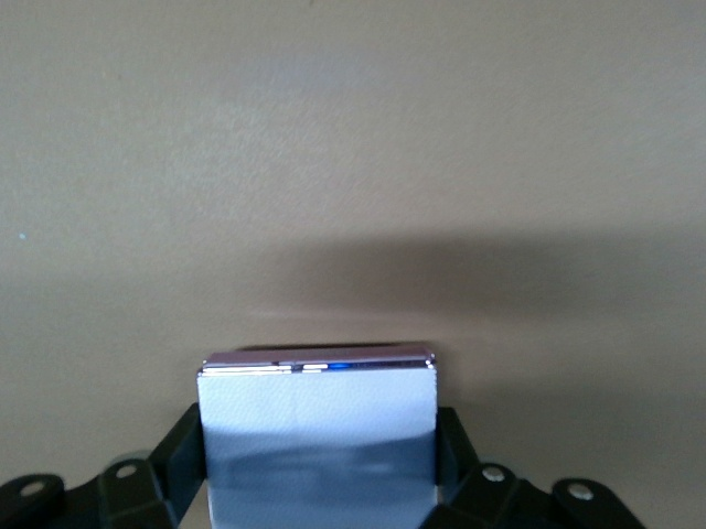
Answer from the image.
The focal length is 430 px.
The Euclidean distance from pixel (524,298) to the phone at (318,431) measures 0.083 m.
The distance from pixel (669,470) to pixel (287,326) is 0.145 m.
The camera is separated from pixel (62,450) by 0.162 m.
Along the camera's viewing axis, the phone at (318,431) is 0.140 m out.
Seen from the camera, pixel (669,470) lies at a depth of 0.151 m.
